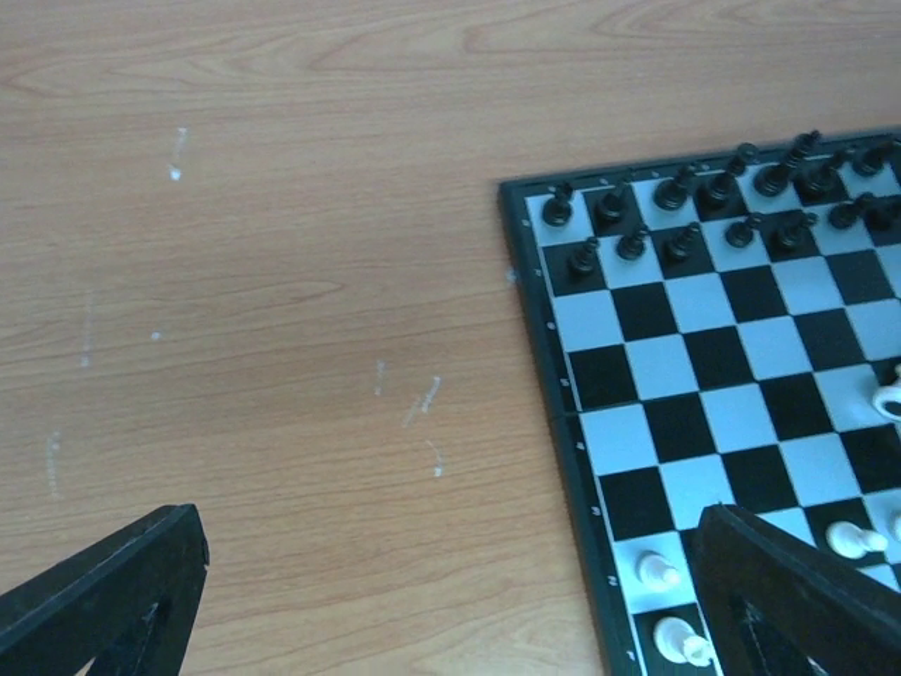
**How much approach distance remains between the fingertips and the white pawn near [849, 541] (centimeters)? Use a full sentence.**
The gripper's remaining advance to be level with the white pawn near [849, 541] is 12.1 cm.

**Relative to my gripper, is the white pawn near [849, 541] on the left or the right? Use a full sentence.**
Relative to my fingers, the white pawn near [849, 541] is on my right.

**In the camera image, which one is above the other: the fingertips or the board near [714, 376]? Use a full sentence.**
The board near [714, 376] appears above the fingertips in the camera image.

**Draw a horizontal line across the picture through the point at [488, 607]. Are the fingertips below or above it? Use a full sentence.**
In the picture, the fingertips are above the point at [488, 607].

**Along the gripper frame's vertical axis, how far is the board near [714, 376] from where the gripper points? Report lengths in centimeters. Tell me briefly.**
Move 6.6 cm down.

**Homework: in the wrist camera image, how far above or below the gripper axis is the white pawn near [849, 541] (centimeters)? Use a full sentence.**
The TCP, moving up or down in the tool frame to center on the white pawn near [849, 541], needs to go 12.1 cm down.

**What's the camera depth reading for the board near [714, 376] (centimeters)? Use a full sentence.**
The board near [714, 376] appears at a camera distance of 28.6 cm.

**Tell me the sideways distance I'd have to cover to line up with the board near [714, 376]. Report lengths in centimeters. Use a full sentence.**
The left-right offset of the board near [714, 376] with respect to the end effector is 13.8 cm to the right.

